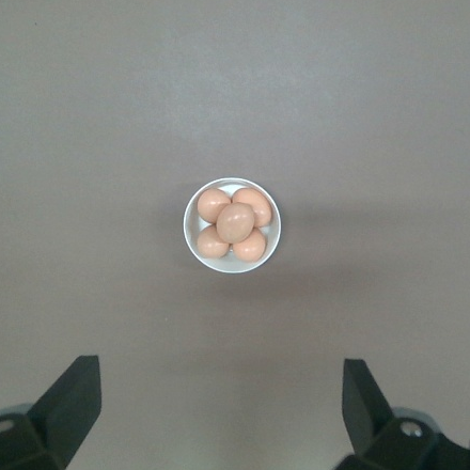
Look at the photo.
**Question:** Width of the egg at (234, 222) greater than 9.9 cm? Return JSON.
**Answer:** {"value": false}

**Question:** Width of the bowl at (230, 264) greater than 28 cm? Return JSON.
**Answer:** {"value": false}

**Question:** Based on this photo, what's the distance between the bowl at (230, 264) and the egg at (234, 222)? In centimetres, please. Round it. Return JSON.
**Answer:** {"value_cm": 6}

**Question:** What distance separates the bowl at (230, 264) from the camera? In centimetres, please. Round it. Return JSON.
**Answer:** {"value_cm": 53}

